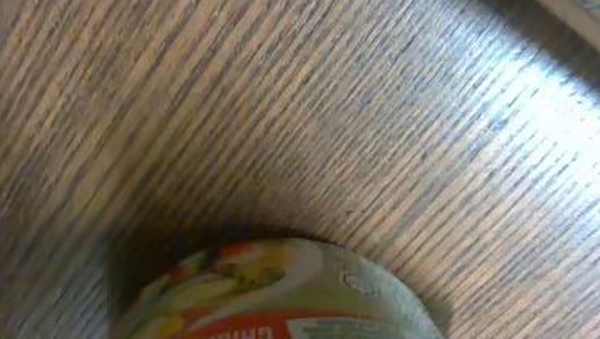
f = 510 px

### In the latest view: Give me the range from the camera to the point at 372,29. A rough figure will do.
3 in

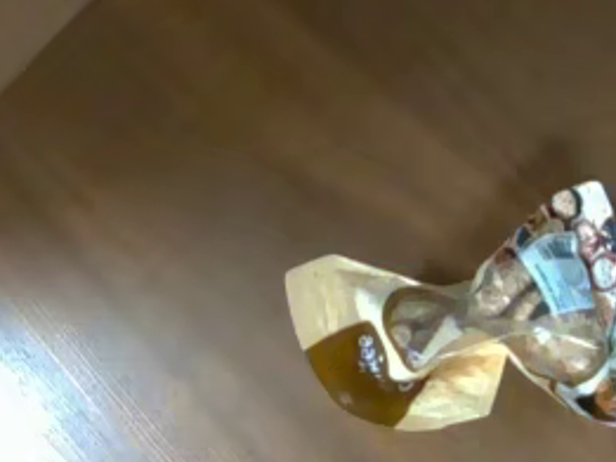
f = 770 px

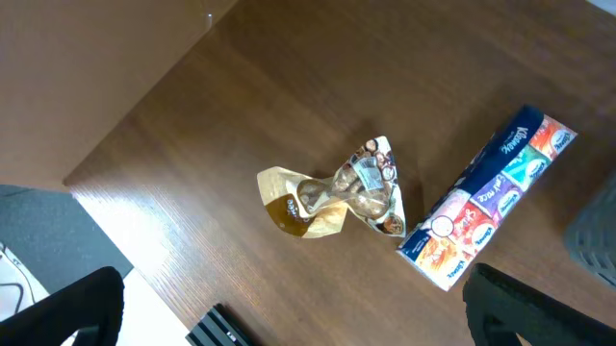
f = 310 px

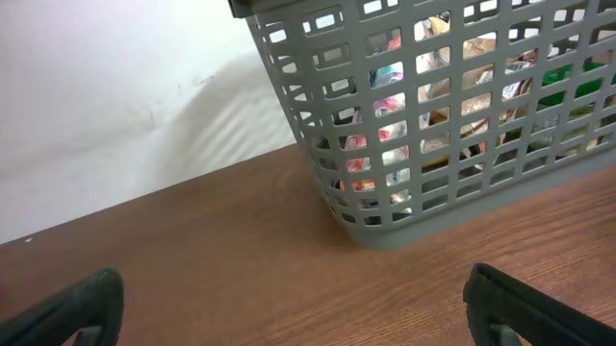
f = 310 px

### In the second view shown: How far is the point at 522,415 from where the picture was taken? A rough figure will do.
18 in

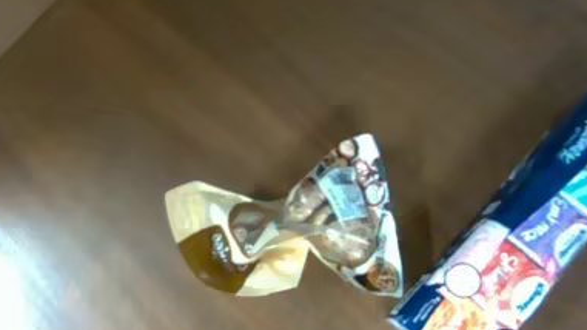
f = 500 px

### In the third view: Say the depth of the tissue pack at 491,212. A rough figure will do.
16 in

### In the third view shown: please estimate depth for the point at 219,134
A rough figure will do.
21 in

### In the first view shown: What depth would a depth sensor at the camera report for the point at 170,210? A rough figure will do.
4 in

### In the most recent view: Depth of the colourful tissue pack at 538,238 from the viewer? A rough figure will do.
16 in

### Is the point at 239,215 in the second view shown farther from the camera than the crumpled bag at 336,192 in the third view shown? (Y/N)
Y

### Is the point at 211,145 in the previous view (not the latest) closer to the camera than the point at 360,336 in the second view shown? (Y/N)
N

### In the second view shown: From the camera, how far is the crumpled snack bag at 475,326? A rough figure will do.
17 in

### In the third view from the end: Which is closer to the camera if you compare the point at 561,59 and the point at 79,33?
the point at 79,33

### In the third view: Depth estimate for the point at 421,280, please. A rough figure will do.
18 in

